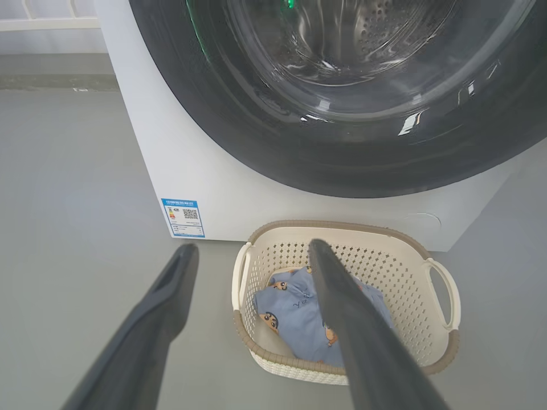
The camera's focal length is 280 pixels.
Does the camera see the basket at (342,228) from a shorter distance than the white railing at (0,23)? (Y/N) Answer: Y
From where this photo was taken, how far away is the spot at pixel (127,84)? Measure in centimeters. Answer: The camera is 34.9 centimeters from the spot at pixel (127,84).
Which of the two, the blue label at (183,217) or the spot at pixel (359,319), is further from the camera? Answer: Farther: the blue label at (183,217)
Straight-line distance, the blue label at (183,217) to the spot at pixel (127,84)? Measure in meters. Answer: ~0.257 meters
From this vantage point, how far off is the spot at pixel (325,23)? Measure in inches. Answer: Its depth is about 13.4 inches.
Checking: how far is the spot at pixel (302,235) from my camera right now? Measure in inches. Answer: Its depth is about 19.1 inches.
